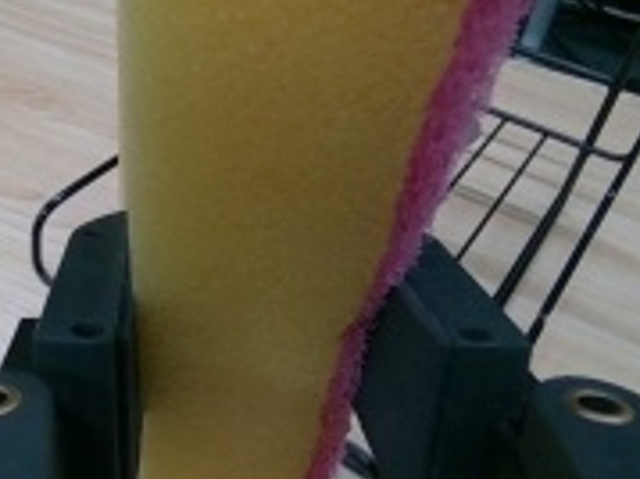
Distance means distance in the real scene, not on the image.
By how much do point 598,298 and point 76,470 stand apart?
0.923 feet

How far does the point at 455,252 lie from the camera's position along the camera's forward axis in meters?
0.333

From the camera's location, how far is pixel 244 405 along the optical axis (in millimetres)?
88

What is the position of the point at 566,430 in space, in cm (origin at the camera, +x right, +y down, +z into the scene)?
(2.1, 1.6, 7.1)

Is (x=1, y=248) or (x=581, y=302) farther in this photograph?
(x=581, y=302)

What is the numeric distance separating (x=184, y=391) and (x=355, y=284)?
24 mm

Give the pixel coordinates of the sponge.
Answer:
(287, 130)

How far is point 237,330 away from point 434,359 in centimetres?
2.0

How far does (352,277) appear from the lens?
7.7 centimetres

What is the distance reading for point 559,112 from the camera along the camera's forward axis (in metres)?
0.422

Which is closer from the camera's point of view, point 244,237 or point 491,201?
point 244,237

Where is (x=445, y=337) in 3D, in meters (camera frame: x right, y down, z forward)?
(0.011, 0.009, 0.076)

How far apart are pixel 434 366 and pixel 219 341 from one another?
0.022 meters

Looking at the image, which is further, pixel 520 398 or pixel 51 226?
pixel 51 226

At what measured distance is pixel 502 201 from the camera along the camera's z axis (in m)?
0.360

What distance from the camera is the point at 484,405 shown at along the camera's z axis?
0.078 meters

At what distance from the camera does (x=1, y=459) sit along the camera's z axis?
0.193 feet

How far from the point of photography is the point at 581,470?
2.59 inches
